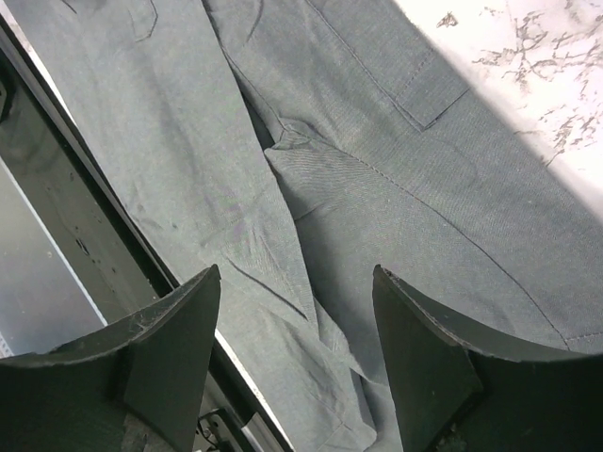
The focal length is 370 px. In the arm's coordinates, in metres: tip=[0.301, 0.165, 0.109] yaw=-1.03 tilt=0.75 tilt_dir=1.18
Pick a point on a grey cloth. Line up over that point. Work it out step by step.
Grey cloth: pixel (377, 208)
Going straight down, the gripper lands at: (370, 221)
Gap right in the image ≈ 0.003 m
Gap up in the image ≈ 0.009 m
Image right, in the arm's axes = (cos(yaw), sin(yaw)) = (cos(-1.03), sin(-1.03)) = (0.515, -0.857)
Image up, in the arm's axes = (-sin(yaw), cos(yaw)) = (0.857, 0.515)
Move = gap right × image right + gap up × image up = 0.003 × (0.515, -0.857) + 0.009 × (0.857, 0.515) = (0.009, 0.002) m
New position = tip + move = (0.301, 0.165) + (0.009, 0.002) = (0.310, 0.167) m
Length of the move = √(0.009² + 0.002²) = 0.009 m
Lined up before the move (within 0.02 m)? 0.009 < 0.02, so yes
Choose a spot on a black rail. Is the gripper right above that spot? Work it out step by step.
Black rail: pixel (75, 208)
Going straight down, the gripper lands at: (370, 221)
Gap right in the image ≈ -0.342 m
Gap up in the image ≈ -0.033 m (measured in the arm's xy plane; from this camera angle, the point appears above the landing spot)
Image right, in the arm's axes = (cos(yaw), sin(yaw)) = (cos(-1.03), sin(-1.03)) = (0.515, -0.857)
Image up, in the arm's axes = (-sin(yaw), cos(yaw)) = (0.857, 0.515)
Move = gap right × image right + gap up × image up = -0.342 × (0.515, -0.857) + (-0.033) × (0.857, 0.515) = (-0.204, 0.276) m
New position = tip + move = (0.301, 0.165) + (-0.204, 0.276) = (0.097, 0.441) m
Length of the move = √((-0.204)² + 0.276²) = 0.343 m
Lined up (within 0.02 m)? 0.343 ≥ 0.02, so no
